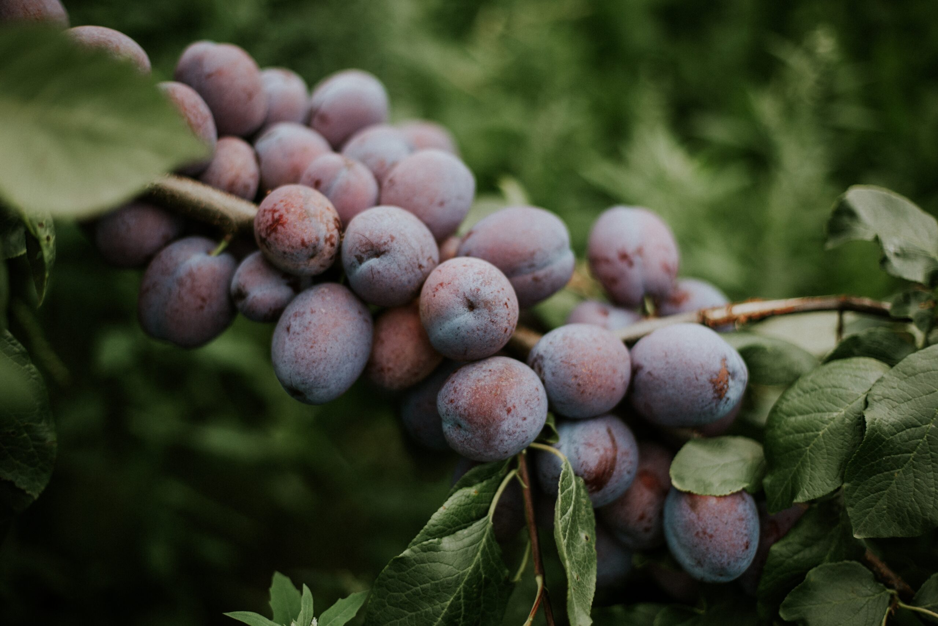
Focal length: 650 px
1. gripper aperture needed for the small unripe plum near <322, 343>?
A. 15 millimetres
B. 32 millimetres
B. 32 millimetres
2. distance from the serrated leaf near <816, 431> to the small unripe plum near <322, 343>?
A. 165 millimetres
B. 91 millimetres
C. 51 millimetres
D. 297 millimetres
A. 165 millimetres
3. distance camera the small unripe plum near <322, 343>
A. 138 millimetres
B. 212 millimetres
B. 212 millimetres
